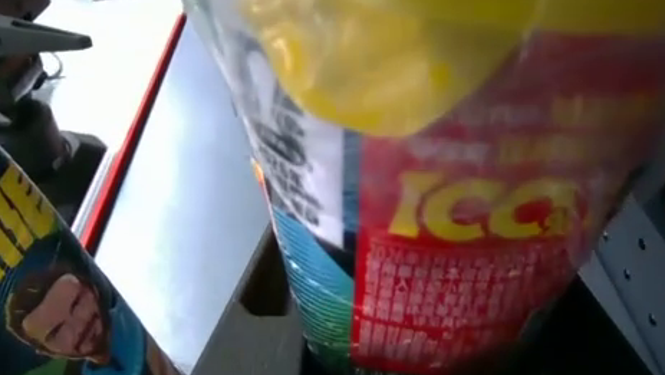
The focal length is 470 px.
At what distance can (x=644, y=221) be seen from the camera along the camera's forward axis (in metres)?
0.203

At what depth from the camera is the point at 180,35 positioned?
19.60 inches

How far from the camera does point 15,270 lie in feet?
0.436

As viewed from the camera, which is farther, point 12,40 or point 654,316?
point 12,40

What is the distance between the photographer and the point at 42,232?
0.139 m

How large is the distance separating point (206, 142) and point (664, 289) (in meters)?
0.302

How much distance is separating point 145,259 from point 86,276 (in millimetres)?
135

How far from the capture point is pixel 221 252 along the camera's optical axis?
0.283 metres

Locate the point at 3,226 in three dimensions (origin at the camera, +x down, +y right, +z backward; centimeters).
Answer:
(1.0, -8.7, -12.8)

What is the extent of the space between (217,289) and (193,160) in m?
0.118

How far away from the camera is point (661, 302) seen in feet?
0.640

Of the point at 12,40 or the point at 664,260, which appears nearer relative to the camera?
the point at 664,260

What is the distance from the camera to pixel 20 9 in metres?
0.431

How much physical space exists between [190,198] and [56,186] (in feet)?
0.988

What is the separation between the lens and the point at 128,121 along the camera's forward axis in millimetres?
394

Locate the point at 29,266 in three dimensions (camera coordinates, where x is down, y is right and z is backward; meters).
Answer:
(0.023, -0.086, -0.137)

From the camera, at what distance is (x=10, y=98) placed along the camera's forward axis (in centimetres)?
46.3

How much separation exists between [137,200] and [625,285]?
0.977ft

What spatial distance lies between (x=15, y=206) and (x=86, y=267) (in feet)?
0.116

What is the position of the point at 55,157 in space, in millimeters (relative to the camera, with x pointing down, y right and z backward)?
(-34, -310, -538)
